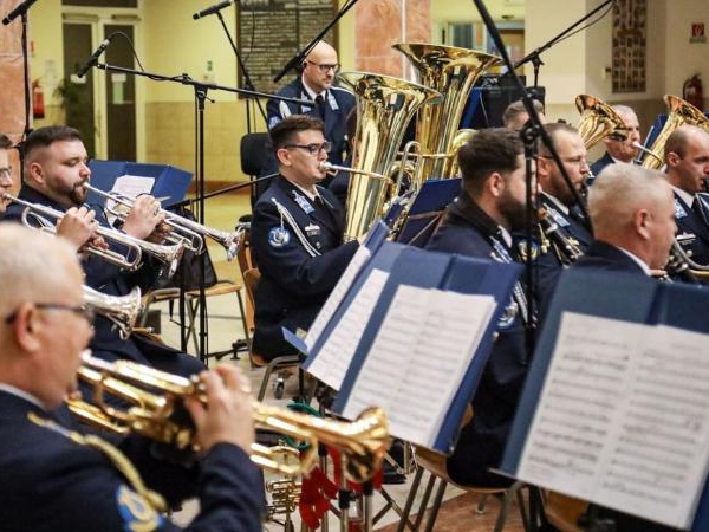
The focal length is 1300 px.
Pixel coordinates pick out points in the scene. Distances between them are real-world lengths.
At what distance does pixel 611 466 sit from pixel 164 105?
575 inches

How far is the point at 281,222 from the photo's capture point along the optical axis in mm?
5383

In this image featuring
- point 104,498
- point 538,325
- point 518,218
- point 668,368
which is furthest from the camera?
point 518,218

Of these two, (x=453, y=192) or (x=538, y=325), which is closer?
(x=538, y=325)

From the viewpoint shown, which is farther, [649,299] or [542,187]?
[542,187]

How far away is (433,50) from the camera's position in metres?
5.87

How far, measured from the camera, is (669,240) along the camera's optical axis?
12.2ft

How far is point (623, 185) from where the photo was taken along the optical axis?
367 cm

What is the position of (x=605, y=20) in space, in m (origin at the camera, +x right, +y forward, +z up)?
(2.53, 13.21, 2.47)

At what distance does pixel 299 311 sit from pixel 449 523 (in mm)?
1122

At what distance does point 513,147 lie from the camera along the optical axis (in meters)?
4.49

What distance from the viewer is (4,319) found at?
2.08 meters

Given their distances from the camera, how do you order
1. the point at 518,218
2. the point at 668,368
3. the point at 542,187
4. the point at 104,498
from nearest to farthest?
the point at 104,498
the point at 668,368
the point at 518,218
the point at 542,187

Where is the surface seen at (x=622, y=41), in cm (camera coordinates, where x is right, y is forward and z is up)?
(279, 1369, 234)

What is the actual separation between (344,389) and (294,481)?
2.36 feet

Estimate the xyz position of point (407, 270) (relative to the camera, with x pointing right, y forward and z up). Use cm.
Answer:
(12, 309, -1)

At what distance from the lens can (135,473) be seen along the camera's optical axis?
2122 millimetres

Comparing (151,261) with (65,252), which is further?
(151,261)

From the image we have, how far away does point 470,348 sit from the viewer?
9.26 feet

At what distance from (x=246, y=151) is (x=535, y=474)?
552 centimetres

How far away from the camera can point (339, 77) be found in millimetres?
5713

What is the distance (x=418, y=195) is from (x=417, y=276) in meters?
1.75

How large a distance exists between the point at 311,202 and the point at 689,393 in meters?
3.28
